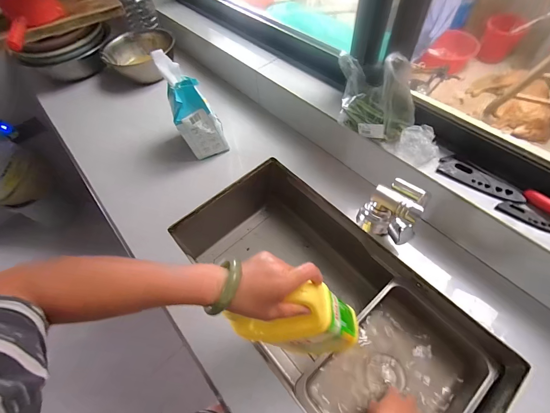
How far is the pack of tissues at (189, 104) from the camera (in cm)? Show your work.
Opposite edges: (155, 50), (215, 155)
Actual size: about 30.9 cm
Apparent size = sqrt((215 - 155)^2 + (155 - 50)^2) = 121 px
Focal length: about 270 px
Depth = focal length * actual size / apparent size = 270 * 30.9 / 121 = 69.0 cm
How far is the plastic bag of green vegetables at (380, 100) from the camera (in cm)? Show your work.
Opposite edges: (390, 53), (390, 141)
Actual size: about 18.8 cm
Apparent size = 141 - 53 = 88 px
Depth = focal length * actual size / apparent size = 270 * 18.8 / 88 = 57.7 cm
